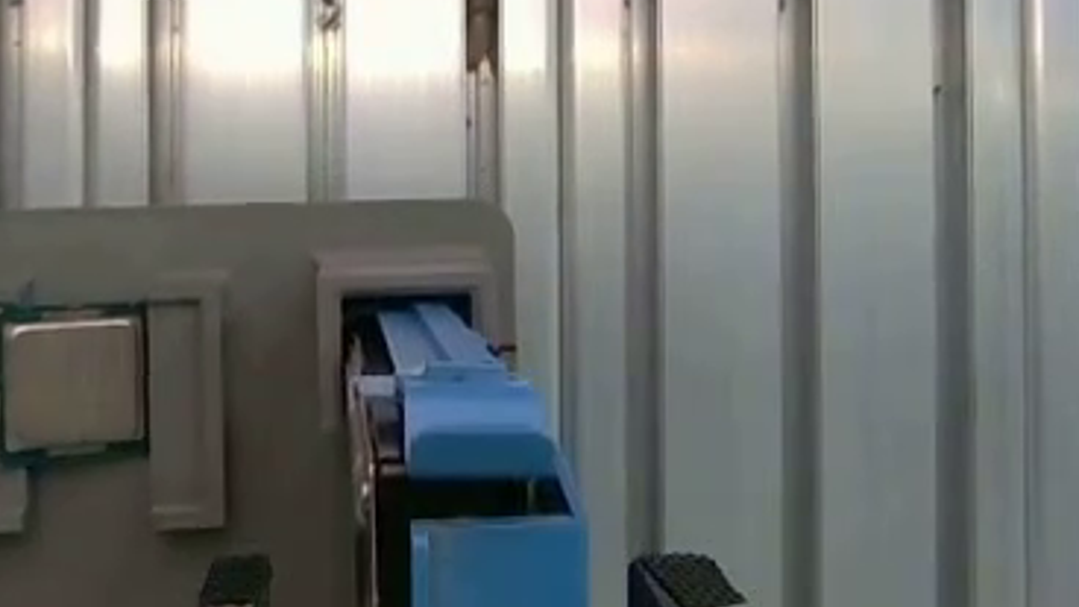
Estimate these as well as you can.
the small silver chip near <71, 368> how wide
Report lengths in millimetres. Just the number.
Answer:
32
